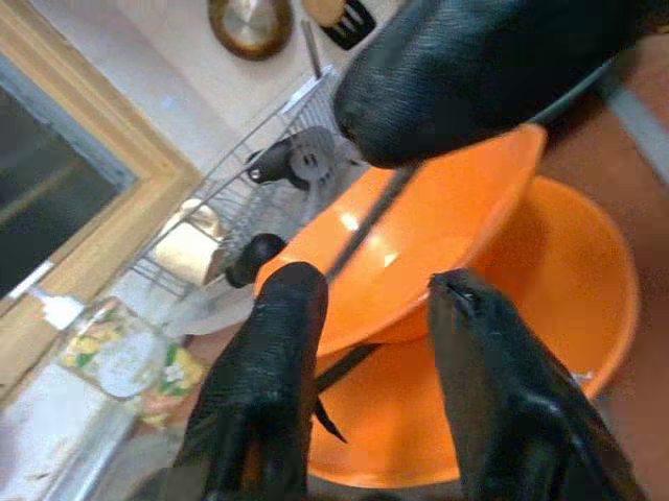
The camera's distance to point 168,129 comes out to 28.7 inches.
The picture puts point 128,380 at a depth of 15.6 inches.
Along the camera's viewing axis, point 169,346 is 16.7 inches out.
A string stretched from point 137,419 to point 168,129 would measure 19.2 inches.
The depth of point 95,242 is 23.0 inches.
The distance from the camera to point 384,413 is 8.1 inches.
